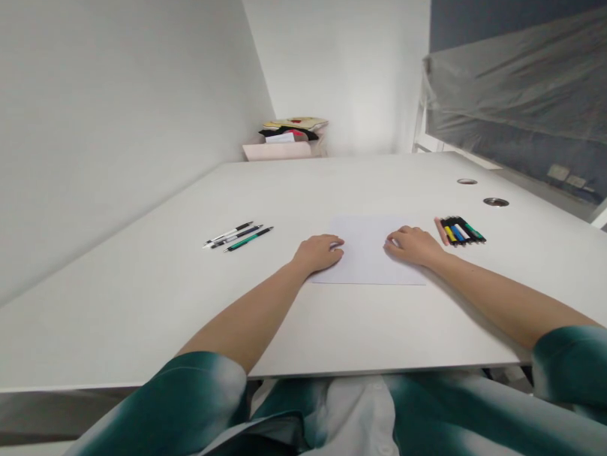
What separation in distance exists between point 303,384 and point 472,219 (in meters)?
0.581

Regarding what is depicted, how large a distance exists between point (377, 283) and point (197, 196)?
764 millimetres

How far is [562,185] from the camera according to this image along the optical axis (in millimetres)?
611

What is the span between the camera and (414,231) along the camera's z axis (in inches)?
18.11

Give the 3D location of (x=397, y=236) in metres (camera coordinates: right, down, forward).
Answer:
(0.204, 0.025, 0.472)

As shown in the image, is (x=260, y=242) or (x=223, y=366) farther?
(x=260, y=242)

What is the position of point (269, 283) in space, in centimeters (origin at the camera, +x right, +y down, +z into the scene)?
(-5.0, 11.8, 38.3)

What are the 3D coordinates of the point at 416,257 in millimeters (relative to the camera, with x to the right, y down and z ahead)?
(209, 73, 396)

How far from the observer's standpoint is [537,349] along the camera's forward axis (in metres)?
0.216

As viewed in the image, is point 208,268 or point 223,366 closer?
point 223,366

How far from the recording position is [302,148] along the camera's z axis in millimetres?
1552

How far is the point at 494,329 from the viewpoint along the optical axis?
26.5 cm

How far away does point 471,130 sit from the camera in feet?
3.495

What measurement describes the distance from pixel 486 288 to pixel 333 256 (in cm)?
26.9

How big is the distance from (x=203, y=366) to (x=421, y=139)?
2137 millimetres

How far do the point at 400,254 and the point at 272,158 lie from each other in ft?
4.624

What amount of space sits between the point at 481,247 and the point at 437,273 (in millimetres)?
175

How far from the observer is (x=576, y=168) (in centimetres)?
55.8

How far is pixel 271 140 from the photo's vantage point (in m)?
1.835

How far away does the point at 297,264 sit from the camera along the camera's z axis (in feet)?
1.365
